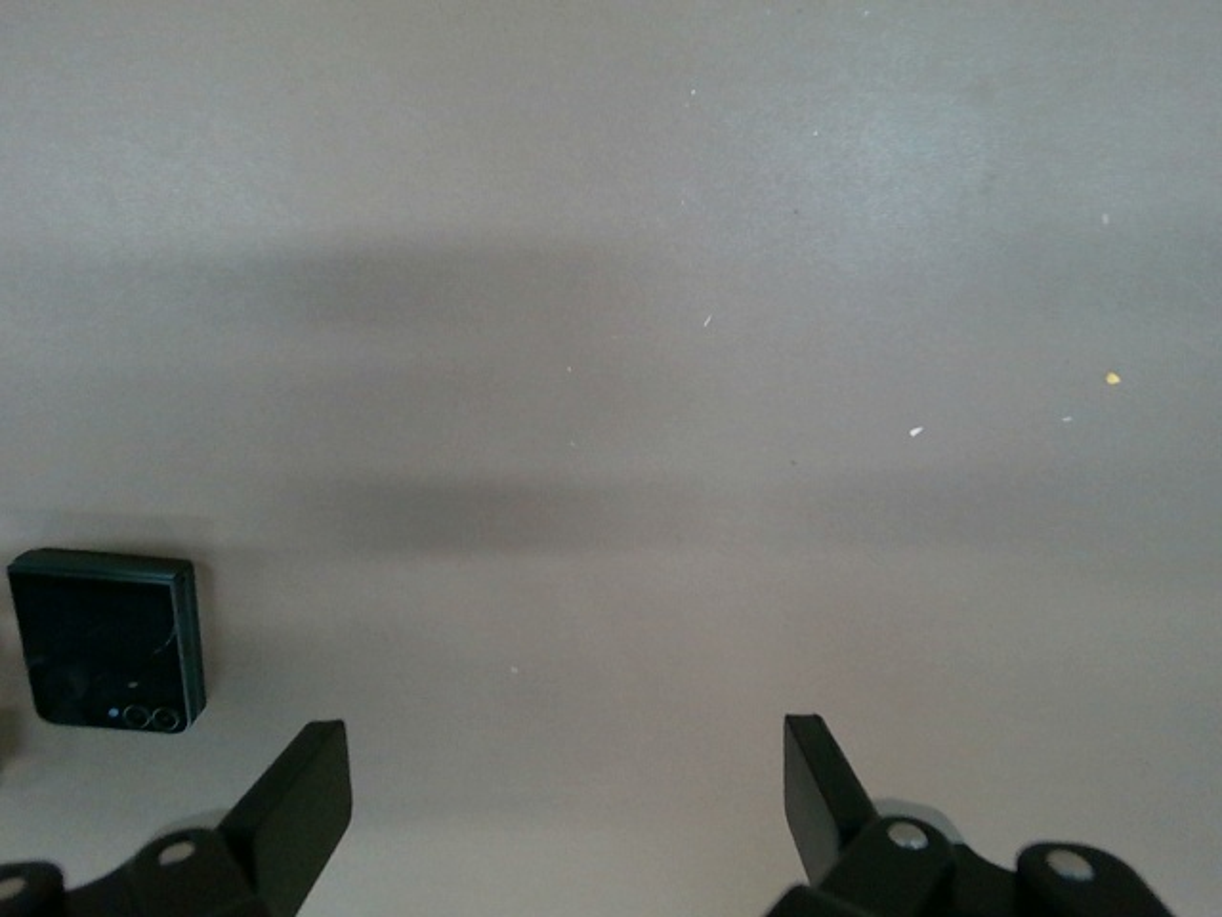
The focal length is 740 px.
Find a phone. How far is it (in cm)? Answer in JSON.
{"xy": [107, 639], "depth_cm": 32.5}
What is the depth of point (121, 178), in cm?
28.0
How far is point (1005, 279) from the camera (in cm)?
28.7
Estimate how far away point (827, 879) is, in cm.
9.3
